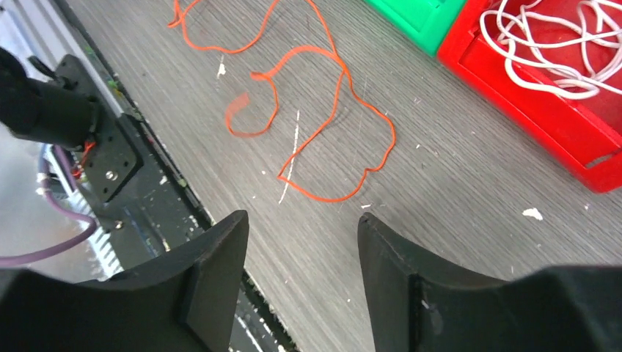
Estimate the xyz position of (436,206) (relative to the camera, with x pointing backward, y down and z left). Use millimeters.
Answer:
(-220, 18, -90)

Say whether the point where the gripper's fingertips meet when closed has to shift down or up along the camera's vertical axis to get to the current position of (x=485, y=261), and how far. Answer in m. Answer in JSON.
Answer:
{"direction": "down", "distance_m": 0.035}

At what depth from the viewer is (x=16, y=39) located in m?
0.456

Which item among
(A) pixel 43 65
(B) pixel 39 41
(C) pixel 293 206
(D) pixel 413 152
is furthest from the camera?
(B) pixel 39 41

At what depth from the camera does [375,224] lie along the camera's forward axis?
0.123 m

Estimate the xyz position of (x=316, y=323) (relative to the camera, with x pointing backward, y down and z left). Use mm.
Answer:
(-246, 111, -7)

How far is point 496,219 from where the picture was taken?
0.205 m

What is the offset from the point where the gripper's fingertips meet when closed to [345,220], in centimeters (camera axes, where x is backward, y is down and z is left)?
(-9.5, 1.3, -3.3)

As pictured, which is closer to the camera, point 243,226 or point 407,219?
point 243,226

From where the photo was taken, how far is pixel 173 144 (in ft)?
1.055

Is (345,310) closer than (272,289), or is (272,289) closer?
(345,310)

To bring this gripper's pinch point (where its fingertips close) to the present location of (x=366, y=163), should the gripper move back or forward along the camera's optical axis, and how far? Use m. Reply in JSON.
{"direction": "forward", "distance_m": 0.093}

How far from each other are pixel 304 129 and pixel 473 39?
0.136m

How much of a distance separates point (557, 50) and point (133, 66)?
392 millimetres

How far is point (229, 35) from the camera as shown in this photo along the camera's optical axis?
0.307 meters

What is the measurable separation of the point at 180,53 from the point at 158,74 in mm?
34

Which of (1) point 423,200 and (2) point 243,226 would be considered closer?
(2) point 243,226

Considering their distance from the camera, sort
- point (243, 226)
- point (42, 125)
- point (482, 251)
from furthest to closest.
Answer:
point (42, 125) → point (482, 251) → point (243, 226)

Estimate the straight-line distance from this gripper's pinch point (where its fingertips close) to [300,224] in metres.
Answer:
0.111

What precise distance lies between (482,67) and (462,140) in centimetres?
5.4

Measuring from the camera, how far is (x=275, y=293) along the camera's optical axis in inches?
10.30

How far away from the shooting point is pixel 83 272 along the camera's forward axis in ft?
1.150

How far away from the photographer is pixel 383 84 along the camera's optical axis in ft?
0.797

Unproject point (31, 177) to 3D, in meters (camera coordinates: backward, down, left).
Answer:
(-0.409, -0.003, 0.359)

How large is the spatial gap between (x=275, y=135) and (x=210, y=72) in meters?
0.102

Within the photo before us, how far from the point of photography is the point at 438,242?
0.714 ft

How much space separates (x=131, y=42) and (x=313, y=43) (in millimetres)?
232
